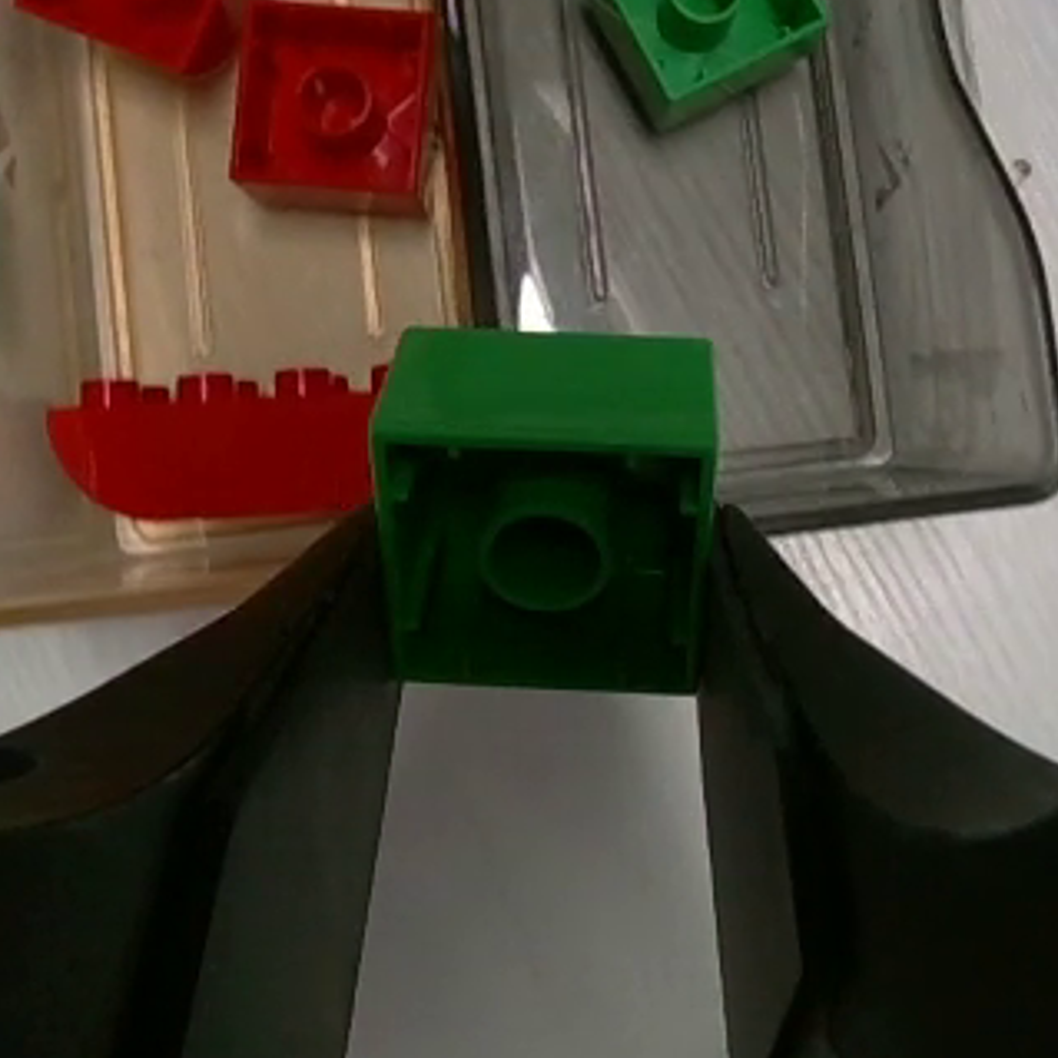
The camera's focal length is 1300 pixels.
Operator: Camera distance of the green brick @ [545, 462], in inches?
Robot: 5.1 in
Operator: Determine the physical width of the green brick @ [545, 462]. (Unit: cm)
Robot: 3.2 cm
